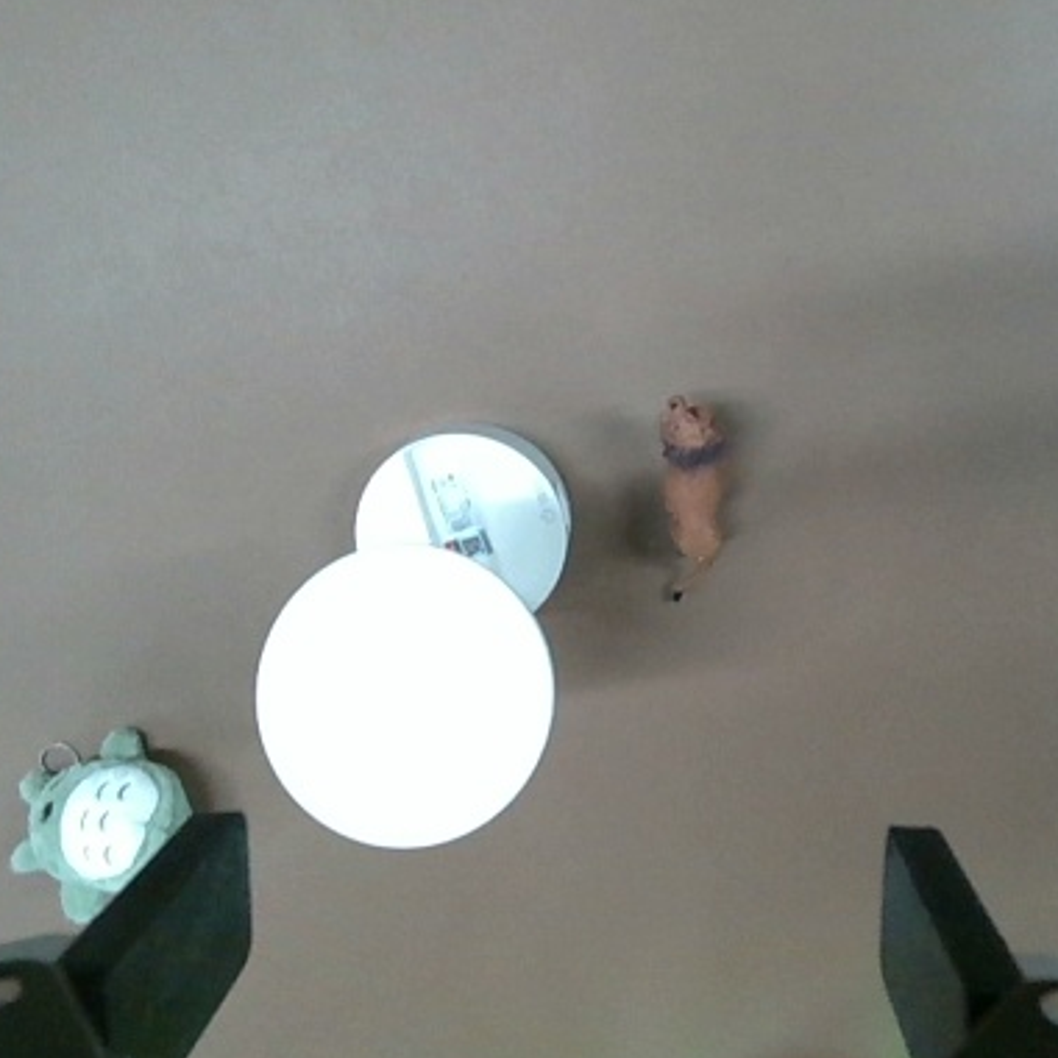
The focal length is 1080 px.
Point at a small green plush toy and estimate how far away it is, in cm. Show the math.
Position in the image: (96, 819)
Opposite edges: (35, 873), (149, 759)
Span in the image = sqrt((149 - 35)**2 + (873 - 759)**2) = 161 px
True span ~ 9.3 cm
Distance = focal length * true span / span in the image = 1080 * 9.3 / 161 = 62.4 cm
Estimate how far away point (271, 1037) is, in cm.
71.3
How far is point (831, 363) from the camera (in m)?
0.609
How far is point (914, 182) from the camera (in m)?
0.586
